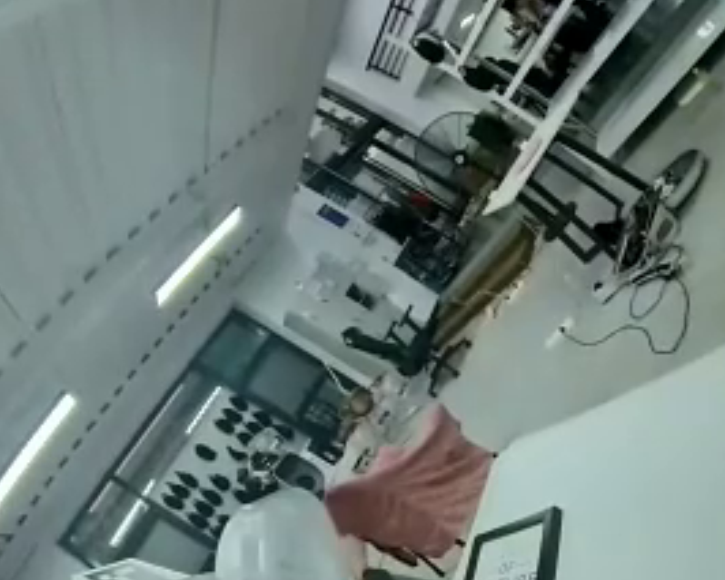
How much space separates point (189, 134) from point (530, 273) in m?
3.043

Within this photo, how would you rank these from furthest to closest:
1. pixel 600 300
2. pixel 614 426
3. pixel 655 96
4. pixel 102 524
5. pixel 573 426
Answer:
pixel 102 524, pixel 655 96, pixel 600 300, pixel 573 426, pixel 614 426

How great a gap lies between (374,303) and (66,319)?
3.193 metres

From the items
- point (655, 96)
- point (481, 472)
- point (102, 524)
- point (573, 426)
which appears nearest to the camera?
point (573, 426)

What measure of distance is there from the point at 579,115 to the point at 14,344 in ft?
16.176

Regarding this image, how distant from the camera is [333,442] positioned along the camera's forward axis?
4423mm

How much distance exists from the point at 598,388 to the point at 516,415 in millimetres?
650

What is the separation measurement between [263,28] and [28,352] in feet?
9.765

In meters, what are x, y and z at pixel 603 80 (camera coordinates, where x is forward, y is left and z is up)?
(3.482, -2.199, 1.991)

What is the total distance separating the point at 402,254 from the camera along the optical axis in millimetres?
4999

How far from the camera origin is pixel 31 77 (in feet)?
4.966

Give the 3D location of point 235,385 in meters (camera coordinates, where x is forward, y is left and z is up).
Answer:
(4.418, 1.440, -1.057)

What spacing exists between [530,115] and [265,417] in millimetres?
3876

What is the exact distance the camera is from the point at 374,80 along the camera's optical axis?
5.047 m

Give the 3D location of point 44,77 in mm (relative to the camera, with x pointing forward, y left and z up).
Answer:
(1587, 1448, 1085)

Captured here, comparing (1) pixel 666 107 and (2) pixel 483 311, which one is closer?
(1) pixel 666 107

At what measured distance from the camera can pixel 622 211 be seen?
2460 mm

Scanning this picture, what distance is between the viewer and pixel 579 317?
7.651ft

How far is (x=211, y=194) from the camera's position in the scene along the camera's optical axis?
147.58 inches

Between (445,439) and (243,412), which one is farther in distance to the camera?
(243,412)

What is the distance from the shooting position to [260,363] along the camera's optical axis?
4.574 m

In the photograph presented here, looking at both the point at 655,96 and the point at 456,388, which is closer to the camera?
the point at 655,96

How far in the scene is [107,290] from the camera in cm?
292.7
